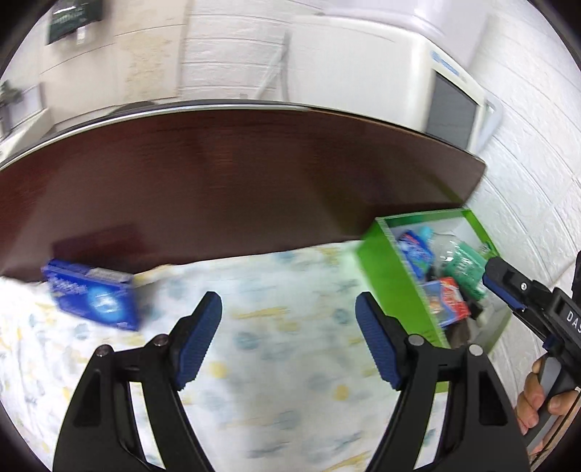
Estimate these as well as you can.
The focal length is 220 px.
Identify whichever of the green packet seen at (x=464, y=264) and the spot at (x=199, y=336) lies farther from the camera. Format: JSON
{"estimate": "green packet seen at (x=464, y=264)"}
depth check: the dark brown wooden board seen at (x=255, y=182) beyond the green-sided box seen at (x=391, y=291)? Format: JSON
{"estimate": false}
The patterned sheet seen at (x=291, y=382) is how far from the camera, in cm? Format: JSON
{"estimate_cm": 17.4}
